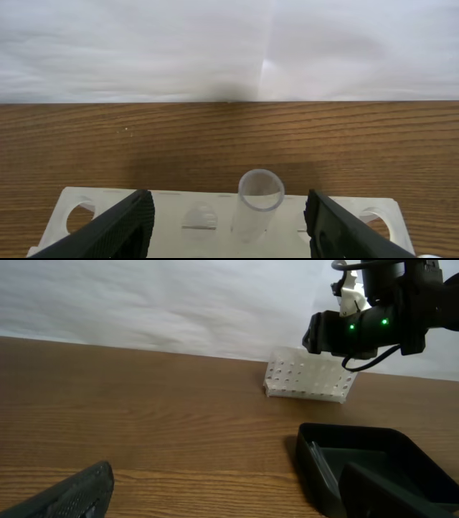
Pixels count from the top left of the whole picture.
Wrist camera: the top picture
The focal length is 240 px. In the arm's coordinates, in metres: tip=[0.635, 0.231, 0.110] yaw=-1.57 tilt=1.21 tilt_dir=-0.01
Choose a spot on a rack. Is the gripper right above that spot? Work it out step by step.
Rack: at (185, 214)
Spot straight below the gripper: (232, 217)
Offset right in the image ≈ -0.024 m
Offset up in the image ≈ 0.000 m
Image right, in the arm's axes = (cos(yaw), sin(yaw)) = (cos(-1.57), sin(-1.57)) = (0.001, -1.000)
Image up, in the arm's axes = (-sin(yaw), cos(yaw)) = (1.000, 0.001)
Move = offset right * image right + offset up * image up = -0.024 * (0.001, -1.000) + 0.000 * (1.000, 0.001) = (0.000, 0.024) m
New position = tip + move = (0.635, 0.231) + (0.000, 0.024) = (0.635, 0.255) m
Distance to move = sqrt(0.000^2 + 0.024^2) = 0.024 m
Lined up (within 0.02 m)? 0.024 >= 0.02, so no
